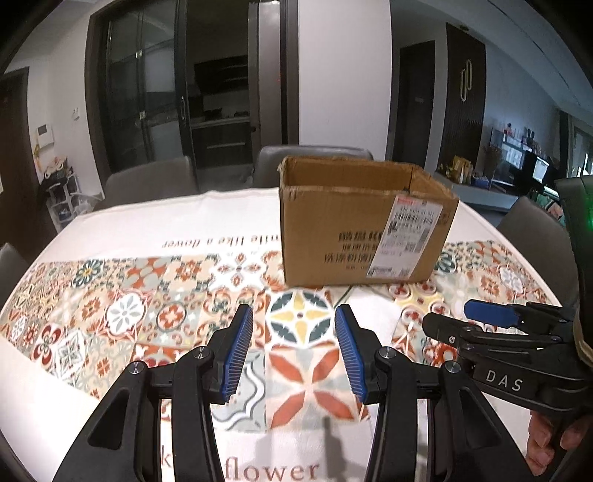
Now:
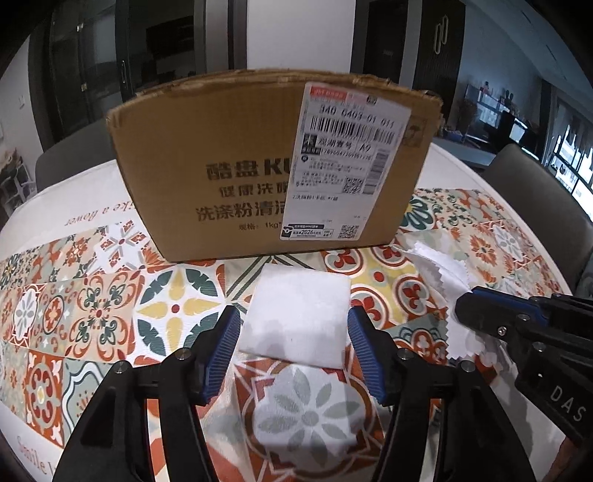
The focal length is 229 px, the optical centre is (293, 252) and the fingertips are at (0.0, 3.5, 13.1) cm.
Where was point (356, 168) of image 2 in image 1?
[412, 238]
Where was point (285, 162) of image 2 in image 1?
[379, 234]
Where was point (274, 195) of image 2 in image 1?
[370, 251]
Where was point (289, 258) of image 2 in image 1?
[368, 287]
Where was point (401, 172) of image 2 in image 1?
[435, 239]
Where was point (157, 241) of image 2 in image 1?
[287, 273]
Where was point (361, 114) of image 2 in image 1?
[418, 211]
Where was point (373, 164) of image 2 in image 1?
[421, 236]
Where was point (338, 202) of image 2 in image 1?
[401, 256]
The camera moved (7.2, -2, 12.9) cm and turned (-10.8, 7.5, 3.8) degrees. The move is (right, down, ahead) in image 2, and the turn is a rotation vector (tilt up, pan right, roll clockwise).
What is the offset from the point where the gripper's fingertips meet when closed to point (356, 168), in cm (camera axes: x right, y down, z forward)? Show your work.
Match in image 1: (412, 238)
Lens distortion: too large to triangulate
Depth by eye ≈ 14.9 cm
Right of the camera ≈ 4.4 cm
Down from the camera ≈ -5.9 cm
From the fingertips = (right, down, depth) - fingertips = (4.4, -5.9, 14.9) - (0.0, 3.5, 13.1) = (4.4, -9.4, 1.8) cm
Between the fingers? no
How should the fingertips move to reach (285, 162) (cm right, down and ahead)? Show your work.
Match in image 1: (379, 234)
Lens distortion: too large to triangulate
Depth by eye ≈ 13.9 cm
Right of the camera ≈ -0.5 cm
Down from the camera ≈ -5.8 cm
From the fingertips = (right, down, depth) - fingertips = (-0.5, -5.8, 13.9) - (0.0, 3.5, 13.1) = (-0.5, -9.3, 0.8) cm
Between the fingers? no
